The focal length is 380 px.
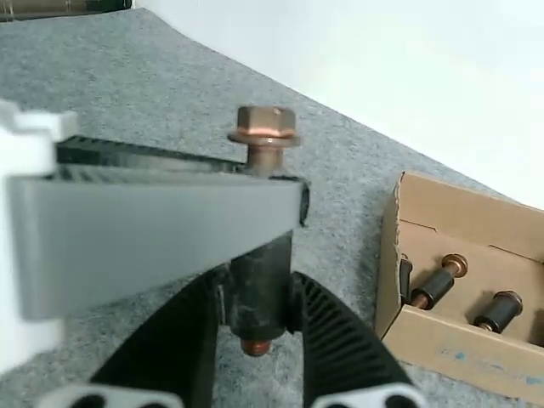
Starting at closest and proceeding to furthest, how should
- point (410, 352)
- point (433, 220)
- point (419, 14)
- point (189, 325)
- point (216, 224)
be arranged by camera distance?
point (216, 224) < point (189, 325) < point (410, 352) < point (433, 220) < point (419, 14)

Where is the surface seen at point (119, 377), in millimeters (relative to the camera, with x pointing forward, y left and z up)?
(75, 32, -34)

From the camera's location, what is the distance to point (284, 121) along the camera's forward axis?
0.326 feet

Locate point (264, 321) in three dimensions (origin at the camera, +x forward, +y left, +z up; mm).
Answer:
(113, 5, -35)

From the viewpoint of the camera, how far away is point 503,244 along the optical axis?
34.7 centimetres

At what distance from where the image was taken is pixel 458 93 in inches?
16.59

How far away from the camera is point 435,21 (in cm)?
40.4

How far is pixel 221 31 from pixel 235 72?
0.085 metres

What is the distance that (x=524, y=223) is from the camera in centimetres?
33.1

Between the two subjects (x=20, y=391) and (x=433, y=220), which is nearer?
(x=20, y=391)

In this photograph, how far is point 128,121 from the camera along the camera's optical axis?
41.0 centimetres

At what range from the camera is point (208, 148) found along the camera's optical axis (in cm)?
39.9

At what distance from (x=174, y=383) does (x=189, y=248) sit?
28 mm

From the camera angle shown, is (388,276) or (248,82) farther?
(248,82)

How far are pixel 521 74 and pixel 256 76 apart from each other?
33.9 centimetres

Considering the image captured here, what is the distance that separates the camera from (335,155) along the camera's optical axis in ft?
1.437

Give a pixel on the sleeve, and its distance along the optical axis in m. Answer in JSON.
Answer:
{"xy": [259, 264], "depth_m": 0.111}

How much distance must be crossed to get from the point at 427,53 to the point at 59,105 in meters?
0.402
